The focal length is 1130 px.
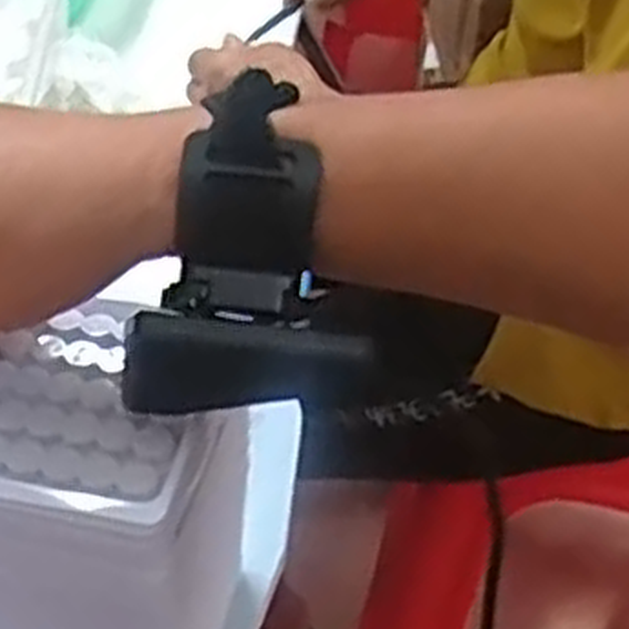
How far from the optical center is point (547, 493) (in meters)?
0.93

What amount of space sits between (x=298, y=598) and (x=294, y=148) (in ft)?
3.24

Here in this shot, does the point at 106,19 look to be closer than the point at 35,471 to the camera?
No

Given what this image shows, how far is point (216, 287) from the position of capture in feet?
1.04

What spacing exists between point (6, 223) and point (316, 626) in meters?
1.00

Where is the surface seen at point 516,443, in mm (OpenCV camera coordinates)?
(140, 90, 788)

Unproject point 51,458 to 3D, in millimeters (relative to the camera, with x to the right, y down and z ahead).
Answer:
(-78, 43, 329)

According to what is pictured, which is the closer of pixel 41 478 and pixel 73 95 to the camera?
pixel 41 478

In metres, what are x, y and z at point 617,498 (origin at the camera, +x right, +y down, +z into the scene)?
(0.246, 0.150, 0.923)

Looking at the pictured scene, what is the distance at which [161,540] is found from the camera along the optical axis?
1.034 feet

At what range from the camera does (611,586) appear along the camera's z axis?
4.538 feet

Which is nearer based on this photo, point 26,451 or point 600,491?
point 26,451

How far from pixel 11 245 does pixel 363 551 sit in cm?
98.0

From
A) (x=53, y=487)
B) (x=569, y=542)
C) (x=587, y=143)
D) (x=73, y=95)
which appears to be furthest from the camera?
(x=569, y=542)

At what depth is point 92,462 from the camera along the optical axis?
0.33 m

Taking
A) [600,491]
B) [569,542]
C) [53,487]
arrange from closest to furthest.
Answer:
[53,487] < [600,491] < [569,542]

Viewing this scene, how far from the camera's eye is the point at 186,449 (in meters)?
0.33

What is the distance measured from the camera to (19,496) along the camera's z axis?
317 millimetres

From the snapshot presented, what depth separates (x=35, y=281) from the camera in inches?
12.00

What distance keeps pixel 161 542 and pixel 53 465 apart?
4.0cm

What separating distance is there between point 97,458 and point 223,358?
50mm

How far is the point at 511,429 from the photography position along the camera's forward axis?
2.553 ft

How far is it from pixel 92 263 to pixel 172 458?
0.210ft
